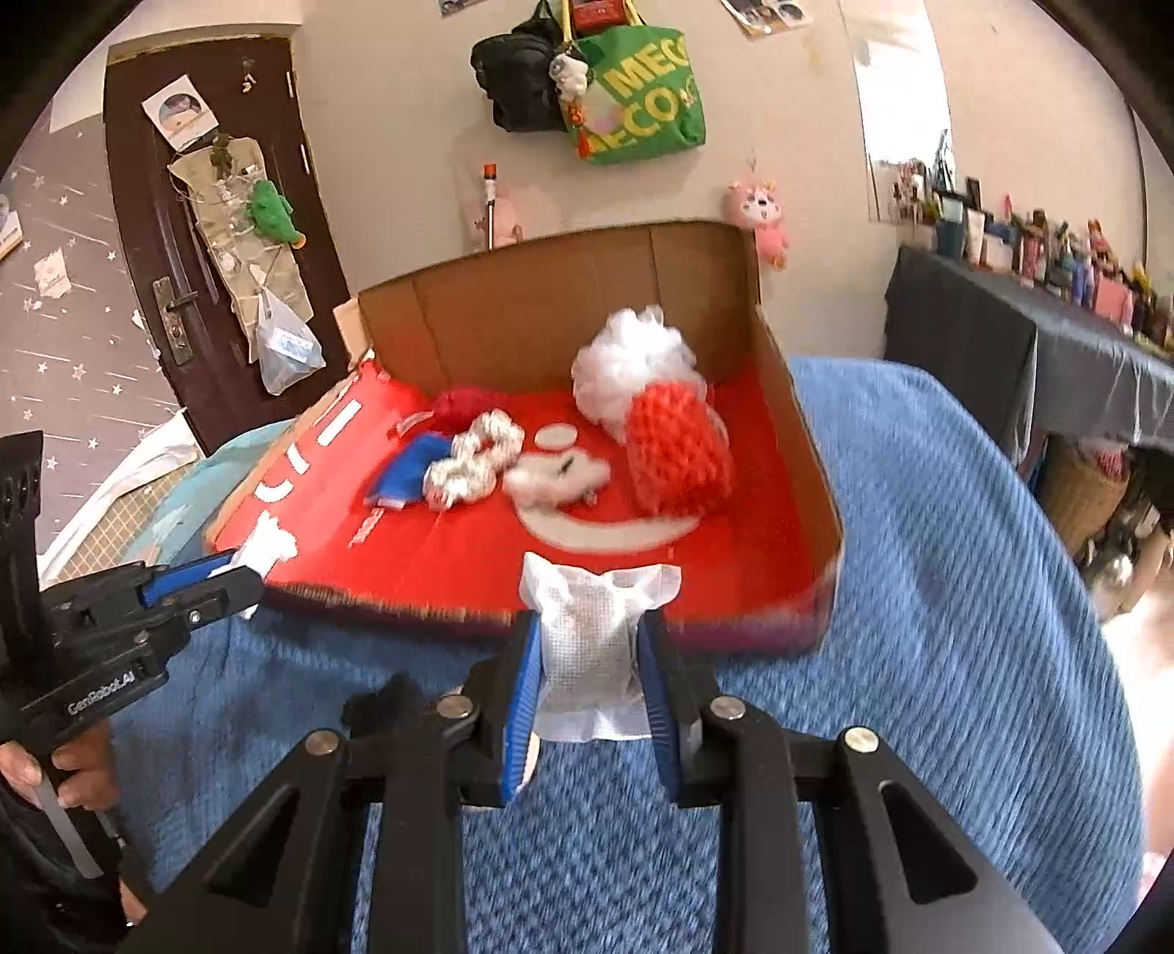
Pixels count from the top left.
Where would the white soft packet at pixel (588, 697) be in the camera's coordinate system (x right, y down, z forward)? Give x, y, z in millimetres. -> (0, 52, 117)
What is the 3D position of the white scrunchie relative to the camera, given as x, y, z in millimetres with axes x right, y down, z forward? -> (-78, -22, 280)
